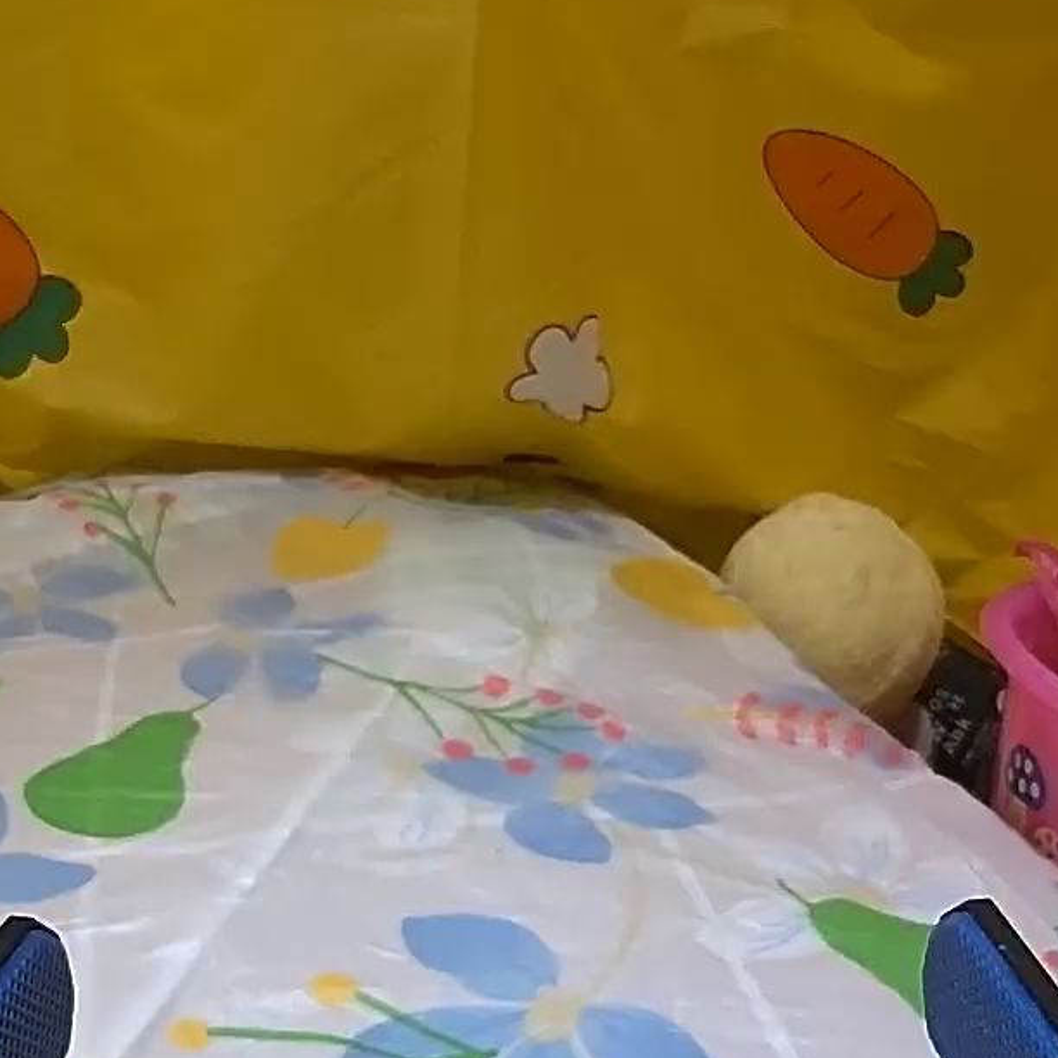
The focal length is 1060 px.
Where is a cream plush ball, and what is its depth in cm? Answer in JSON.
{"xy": [842, 588], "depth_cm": 57.7}
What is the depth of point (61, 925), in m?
0.294
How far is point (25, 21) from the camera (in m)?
0.453
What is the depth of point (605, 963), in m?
0.311
